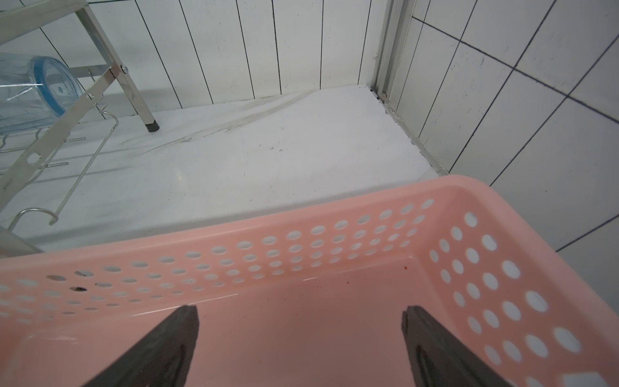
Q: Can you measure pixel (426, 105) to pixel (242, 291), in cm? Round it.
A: roughly 35cm
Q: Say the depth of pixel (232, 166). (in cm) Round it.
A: Somewhere near 27cm.
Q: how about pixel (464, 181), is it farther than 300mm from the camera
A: No
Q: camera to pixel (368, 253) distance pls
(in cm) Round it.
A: Close to 17cm.
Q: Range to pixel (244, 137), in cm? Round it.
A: Approximately 31cm.
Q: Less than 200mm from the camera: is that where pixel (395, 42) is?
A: No
